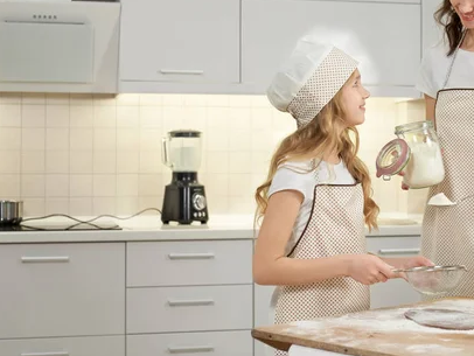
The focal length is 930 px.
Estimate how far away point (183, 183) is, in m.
3.760
